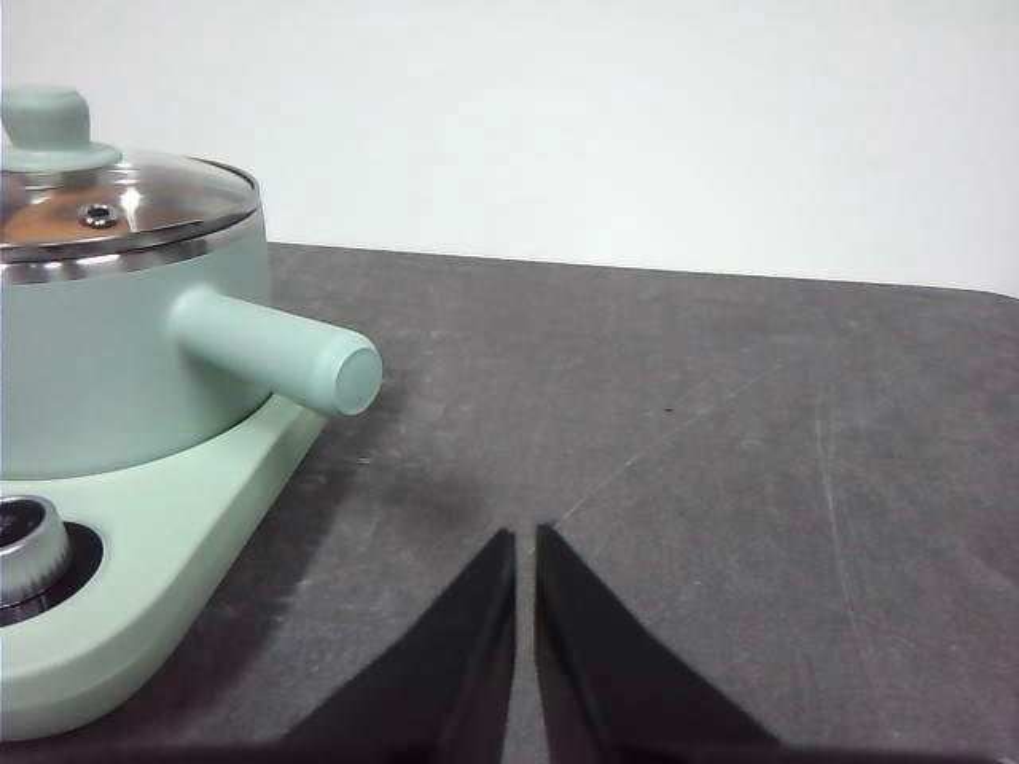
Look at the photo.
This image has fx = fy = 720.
Measured from the camera, the lid @ x=120, y=201 is 275 millimetres away.
From the image, the width of the handle @ x=281, y=349 is estimated at 28 millimetres.
